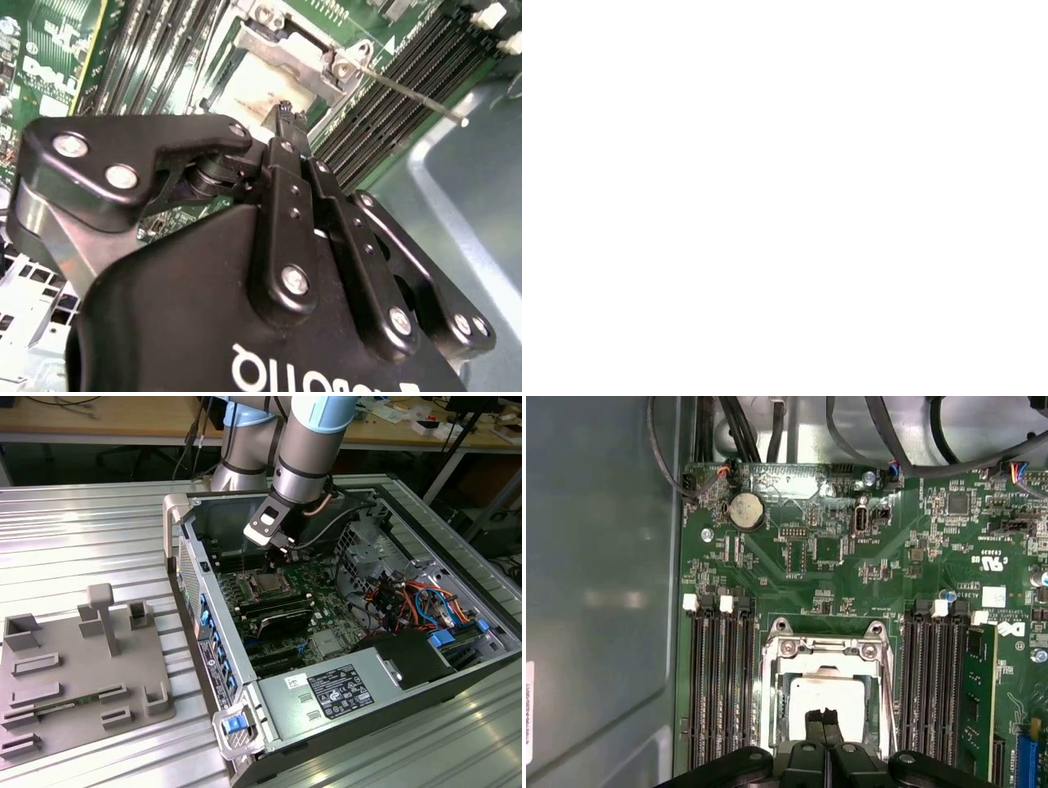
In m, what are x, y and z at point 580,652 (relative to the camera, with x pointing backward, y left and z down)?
(-0.114, 0.073, 0.019)

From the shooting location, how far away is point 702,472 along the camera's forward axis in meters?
0.194

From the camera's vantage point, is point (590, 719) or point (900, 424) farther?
point (900, 424)

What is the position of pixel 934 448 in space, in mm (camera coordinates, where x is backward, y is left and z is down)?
(-199, -93, -93)

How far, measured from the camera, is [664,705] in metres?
0.184

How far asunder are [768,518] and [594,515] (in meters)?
0.096

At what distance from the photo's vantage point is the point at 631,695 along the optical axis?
0.149 m

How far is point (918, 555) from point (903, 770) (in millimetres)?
122

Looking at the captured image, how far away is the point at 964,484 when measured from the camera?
0.609 feet

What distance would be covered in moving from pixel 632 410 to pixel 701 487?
5.7cm

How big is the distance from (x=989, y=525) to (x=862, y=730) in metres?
0.138

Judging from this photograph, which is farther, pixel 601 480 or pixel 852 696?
pixel 852 696

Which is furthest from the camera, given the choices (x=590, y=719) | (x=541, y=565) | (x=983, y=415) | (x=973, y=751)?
(x=983, y=415)

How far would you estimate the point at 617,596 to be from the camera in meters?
0.136

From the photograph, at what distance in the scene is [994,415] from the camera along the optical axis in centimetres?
19.8

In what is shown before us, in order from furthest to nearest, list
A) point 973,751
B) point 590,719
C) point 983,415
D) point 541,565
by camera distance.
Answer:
point 983,415 > point 973,751 > point 590,719 > point 541,565

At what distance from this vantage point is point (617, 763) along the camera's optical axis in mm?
139

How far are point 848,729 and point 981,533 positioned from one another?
13.5cm

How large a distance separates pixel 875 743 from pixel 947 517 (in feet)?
0.450

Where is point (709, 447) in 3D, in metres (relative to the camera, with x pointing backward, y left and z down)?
(-0.209, 0.049, -0.098)

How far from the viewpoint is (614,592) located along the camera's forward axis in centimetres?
13.4

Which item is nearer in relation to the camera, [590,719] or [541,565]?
[541,565]

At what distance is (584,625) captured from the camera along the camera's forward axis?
0.379ft
